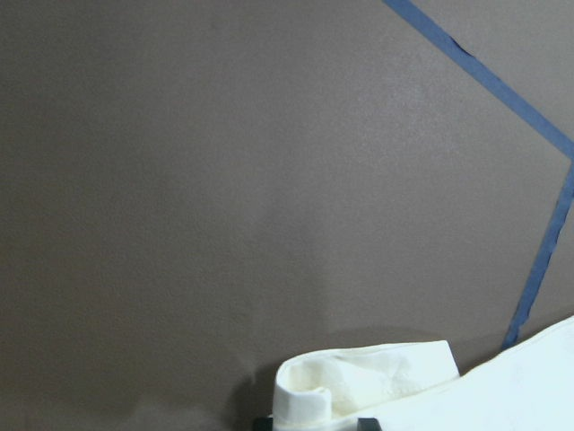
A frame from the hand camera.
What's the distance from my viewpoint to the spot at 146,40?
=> From the viewpoint of this photo, the spot at 146,40 is 159 millimetres away.
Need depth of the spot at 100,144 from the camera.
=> The scene depth at the spot at 100,144 is 153 millimetres.
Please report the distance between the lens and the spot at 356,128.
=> From the lens, the spot at 356,128 is about 184 millimetres away.
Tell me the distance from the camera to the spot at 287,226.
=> The picture puts the spot at 287,226 at a depth of 172 millimetres.
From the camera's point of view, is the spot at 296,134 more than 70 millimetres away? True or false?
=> True.
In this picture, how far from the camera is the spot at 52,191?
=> The distance from the camera to the spot at 52,191 is 148 millimetres.
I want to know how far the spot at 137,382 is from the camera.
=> The scene depth at the spot at 137,382 is 155 millimetres.
